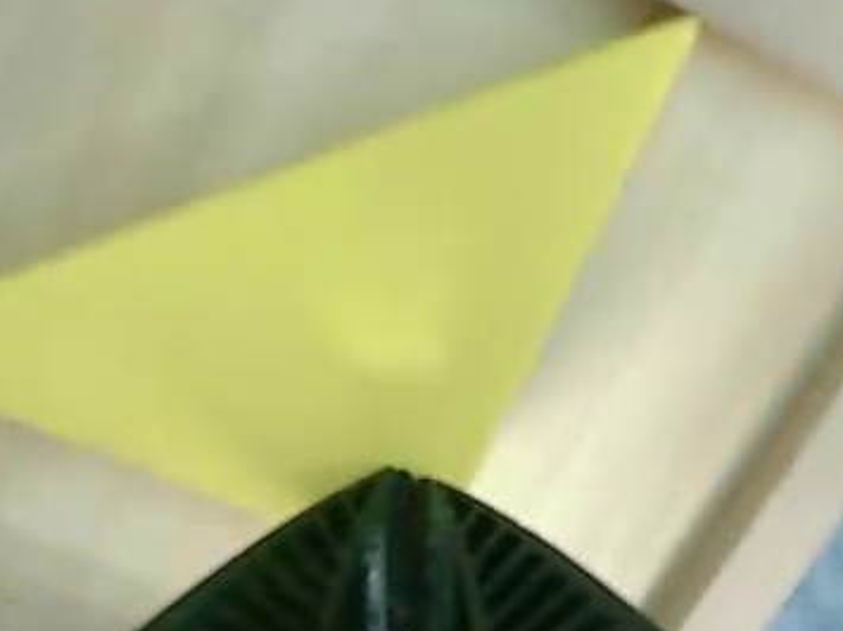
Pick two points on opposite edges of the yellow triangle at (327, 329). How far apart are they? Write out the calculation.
Physical span ≈ 3.5 cm
Edges: (268, 174), (379, 465)
Span in pixels = √((379 - 268)² + (465 - 174)²) = 311 px
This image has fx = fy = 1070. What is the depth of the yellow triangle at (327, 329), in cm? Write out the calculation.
Depth = focal length × physical span / span in pixels = 1070 × 3.5 / 311 = 12.0 cm
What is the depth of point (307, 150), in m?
0.12
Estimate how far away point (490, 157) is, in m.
0.11
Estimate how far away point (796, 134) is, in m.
0.12
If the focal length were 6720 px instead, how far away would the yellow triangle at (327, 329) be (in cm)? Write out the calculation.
Depth = focal length × physical span / span in pixels = 6720 × 3.5 / 311 = 75.6 cm
